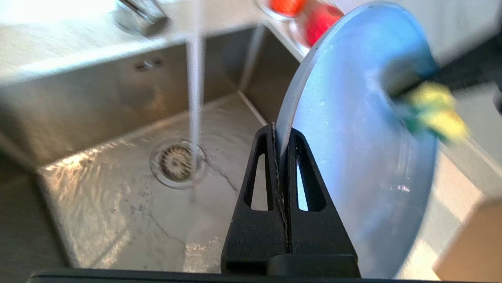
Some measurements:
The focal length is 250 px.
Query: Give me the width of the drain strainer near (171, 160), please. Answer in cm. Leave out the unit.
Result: 11.5
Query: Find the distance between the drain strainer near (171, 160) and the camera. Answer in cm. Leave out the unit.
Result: 55.1
